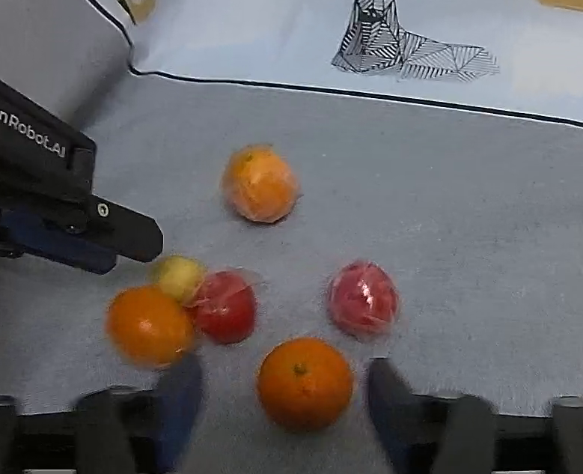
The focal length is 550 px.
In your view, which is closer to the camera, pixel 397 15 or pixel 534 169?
pixel 534 169

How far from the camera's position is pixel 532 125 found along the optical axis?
1.085 feet

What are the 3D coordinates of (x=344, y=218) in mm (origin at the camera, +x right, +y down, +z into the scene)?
(28, -10, 302)

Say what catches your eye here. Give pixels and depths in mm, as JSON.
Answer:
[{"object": "wrapped orange", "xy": [260, 183], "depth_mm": 287}, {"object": "yellow fruit", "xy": [178, 278], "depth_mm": 262}]

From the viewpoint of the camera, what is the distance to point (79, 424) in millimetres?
84

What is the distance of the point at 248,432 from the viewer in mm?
225

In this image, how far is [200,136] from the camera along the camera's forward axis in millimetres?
371

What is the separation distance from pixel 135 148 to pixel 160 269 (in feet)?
0.442

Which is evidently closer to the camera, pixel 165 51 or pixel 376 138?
pixel 376 138

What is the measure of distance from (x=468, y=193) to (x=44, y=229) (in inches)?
8.48

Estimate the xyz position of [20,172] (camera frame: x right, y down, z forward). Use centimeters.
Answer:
(-8.1, -1.9, 15.5)

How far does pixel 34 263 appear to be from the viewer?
31.0 cm

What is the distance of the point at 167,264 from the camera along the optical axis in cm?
27.0

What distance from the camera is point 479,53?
1.275 feet

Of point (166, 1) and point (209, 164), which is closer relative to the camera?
point (209, 164)

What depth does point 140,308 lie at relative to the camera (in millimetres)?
243

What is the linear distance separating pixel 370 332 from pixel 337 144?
14.1 cm

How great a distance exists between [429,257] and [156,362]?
0.139 metres
